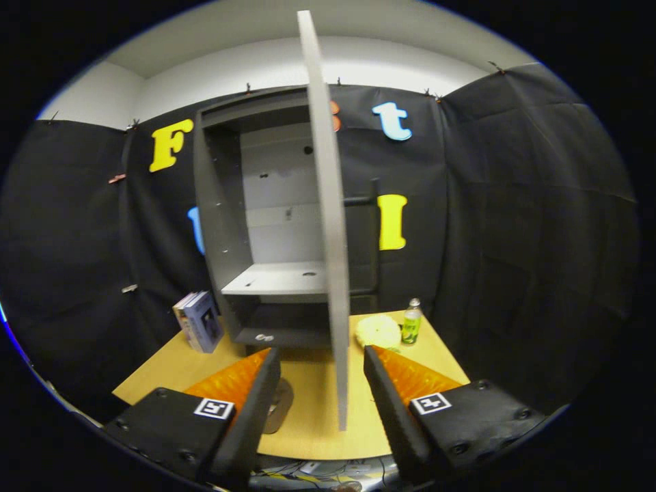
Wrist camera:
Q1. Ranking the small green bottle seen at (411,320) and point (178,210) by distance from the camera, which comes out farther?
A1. point (178,210)

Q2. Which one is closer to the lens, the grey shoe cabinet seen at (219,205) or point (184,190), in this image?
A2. grey shoe cabinet seen at (219,205)

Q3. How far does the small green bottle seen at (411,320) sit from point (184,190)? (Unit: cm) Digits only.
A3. 110.7

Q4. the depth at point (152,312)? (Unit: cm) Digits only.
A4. 87.2

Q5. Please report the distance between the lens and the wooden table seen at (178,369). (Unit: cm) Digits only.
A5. 56.0

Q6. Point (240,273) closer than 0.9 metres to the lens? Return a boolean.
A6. True

